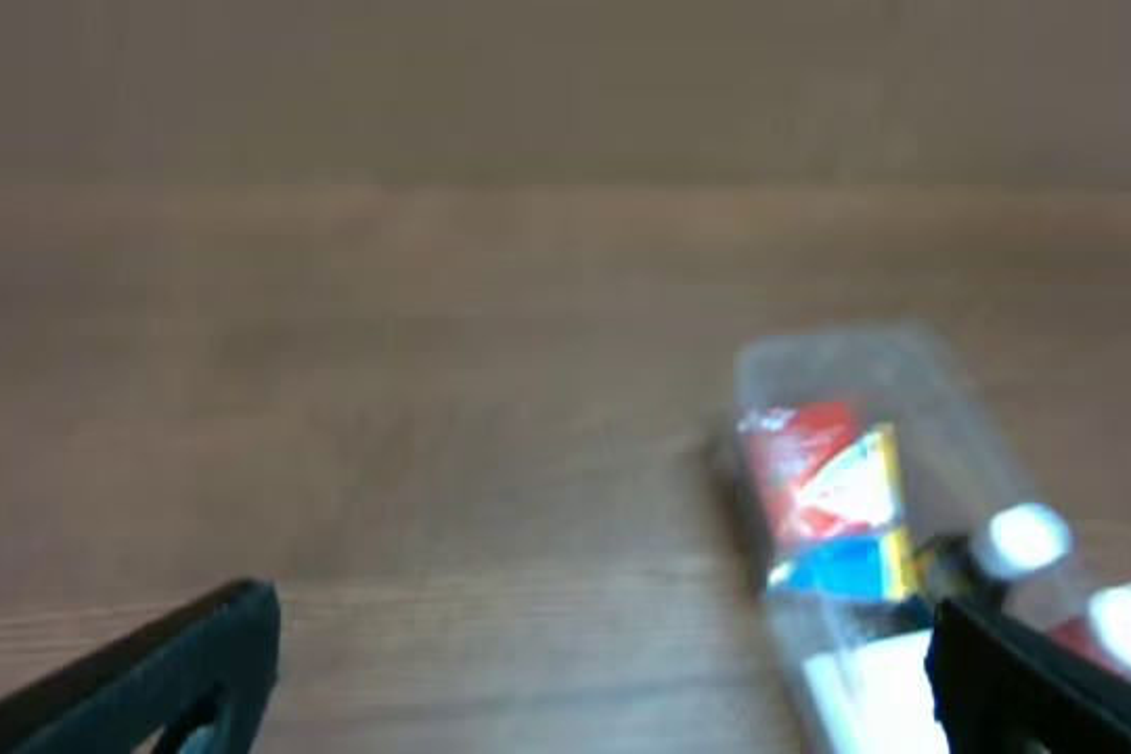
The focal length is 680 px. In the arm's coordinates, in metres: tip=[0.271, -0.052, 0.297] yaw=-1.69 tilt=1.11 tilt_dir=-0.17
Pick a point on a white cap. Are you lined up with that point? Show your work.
White cap: pixel (1025, 541)
Where the gripper would land if lowered vertically: below the picture
Error right in the picture ≈ 0.232 m
Error up in the picture ≈ 0.107 m
Picture right, in the arm's axes = (cos(yaw), sin(yaw)) = (cos(-1.69), sin(-1.69)) = (-0.119, -0.993)
Picture up, in the arm's axes = (-sin(yaw), cos(yaw)) = (0.993, -0.119)
Move = error right × picture right + error up × picture up = 0.232 × (-0.119, -0.993) + 0.107 × (0.993, -0.119) = (0.079, -0.243) m
Target = tip + move = (0.271, -0.052) + (0.079, -0.243) = (0.350, -0.295) m
Distance to move = √(0.079² + (-0.243)²) = 0.256 m
Lined up (within 0.02 m)? 0.256 ≥ 0.02, so no
